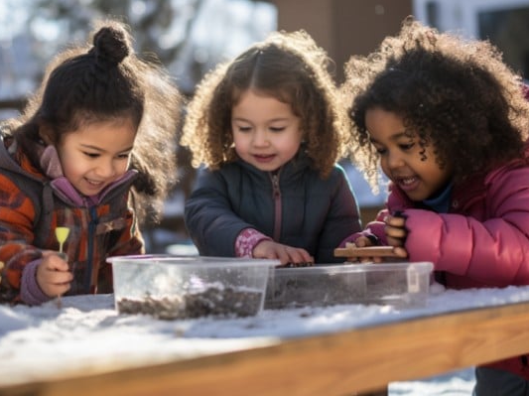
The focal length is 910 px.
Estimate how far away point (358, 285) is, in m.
1.722
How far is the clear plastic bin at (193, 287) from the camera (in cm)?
155.5
